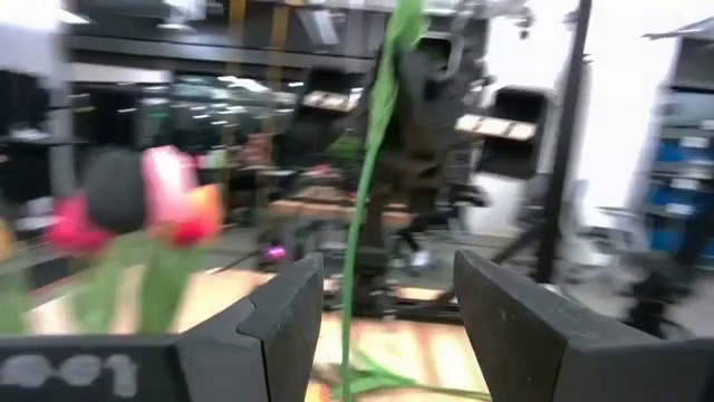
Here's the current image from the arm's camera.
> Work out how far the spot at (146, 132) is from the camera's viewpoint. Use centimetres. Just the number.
446.0
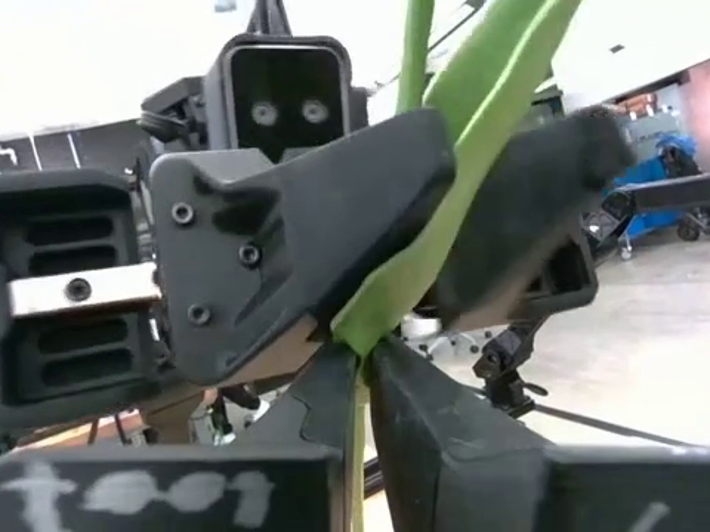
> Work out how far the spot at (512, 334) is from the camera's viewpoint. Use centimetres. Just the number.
90.6
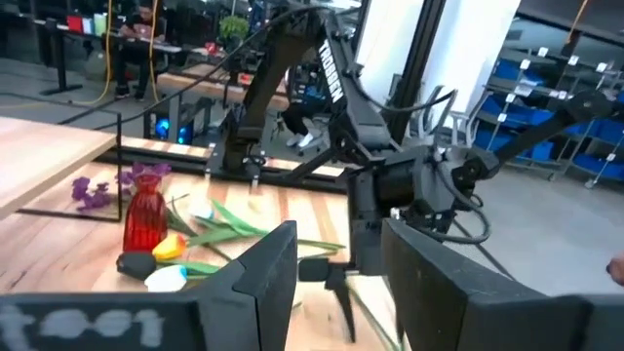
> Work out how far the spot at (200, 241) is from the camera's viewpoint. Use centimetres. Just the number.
48.8
